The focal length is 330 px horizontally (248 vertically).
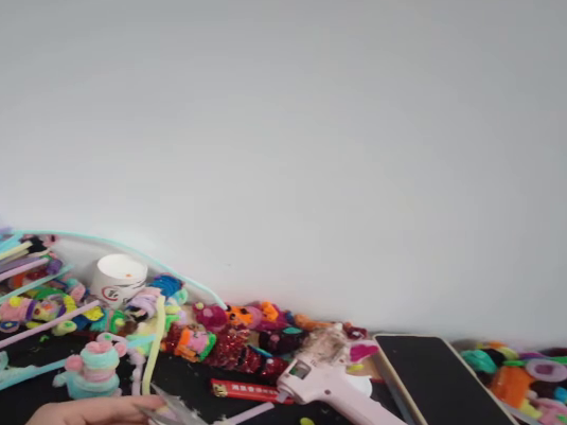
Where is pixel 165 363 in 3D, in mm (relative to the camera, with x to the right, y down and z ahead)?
(-103, 185, 272)

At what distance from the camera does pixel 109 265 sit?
0.946 feet

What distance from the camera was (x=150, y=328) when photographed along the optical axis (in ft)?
0.884

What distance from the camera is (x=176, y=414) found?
179 millimetres

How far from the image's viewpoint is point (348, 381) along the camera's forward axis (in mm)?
294

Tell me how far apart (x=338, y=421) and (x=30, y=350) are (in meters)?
0.296

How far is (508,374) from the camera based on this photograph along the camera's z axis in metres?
0.428

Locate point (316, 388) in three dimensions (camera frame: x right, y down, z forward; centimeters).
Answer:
(3.2, 19.6, 27.7)

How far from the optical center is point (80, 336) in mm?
256

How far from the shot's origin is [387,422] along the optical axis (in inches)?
10.44

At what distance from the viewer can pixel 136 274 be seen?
0.970ft

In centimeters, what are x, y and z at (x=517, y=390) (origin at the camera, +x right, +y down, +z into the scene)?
(23.3, 24.8, 40.6)

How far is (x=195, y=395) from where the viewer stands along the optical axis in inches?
10.10

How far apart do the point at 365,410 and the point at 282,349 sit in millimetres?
94
